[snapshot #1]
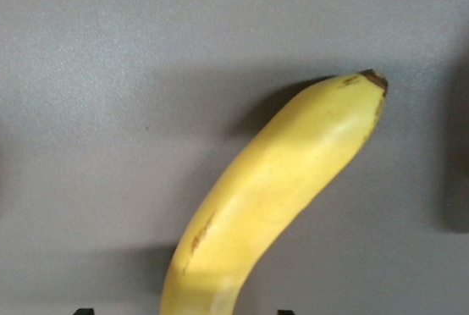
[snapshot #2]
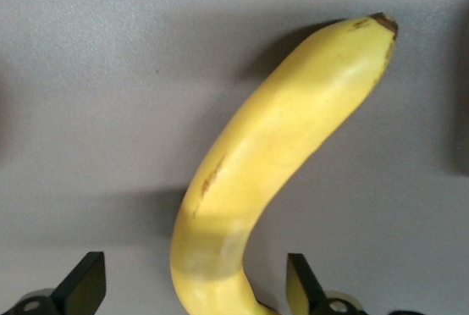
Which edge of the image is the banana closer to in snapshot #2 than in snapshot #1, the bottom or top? top
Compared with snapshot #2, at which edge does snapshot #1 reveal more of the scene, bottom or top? top
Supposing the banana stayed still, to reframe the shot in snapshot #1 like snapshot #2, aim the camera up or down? down
